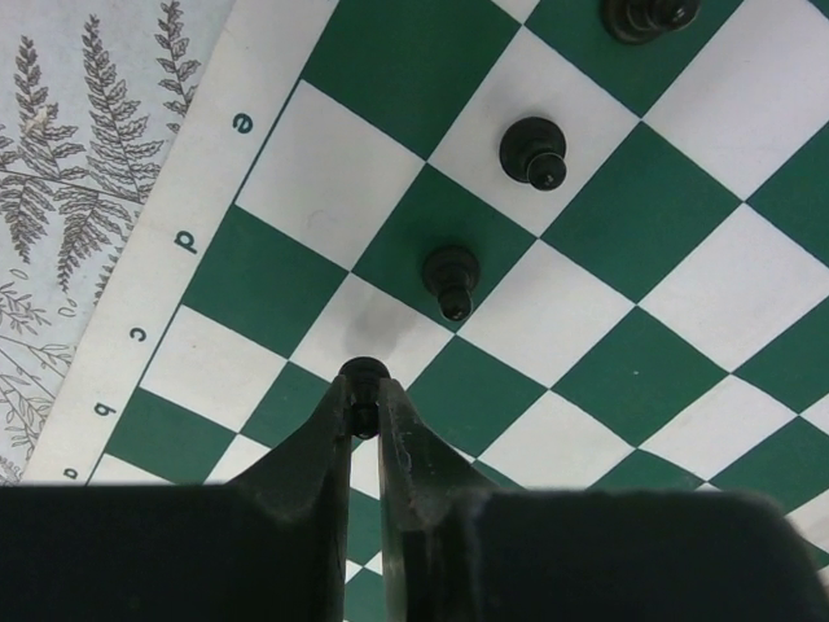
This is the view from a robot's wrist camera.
What's the z-distance of the board from the camera in cm? Digits only. 16.7
Ignore everything else; how wide is the small black pawn at column 451, row 268 in cm? Digits only. 1.4
What's the as-the-crow-flies distance from the board at column 679, row 353 to the small black pawn at column 451, row 268 in cm? Digits only. 7.7
depth from camera for the small black pawn at column 451, row 268
Answer in cm. Digits only. 14.9
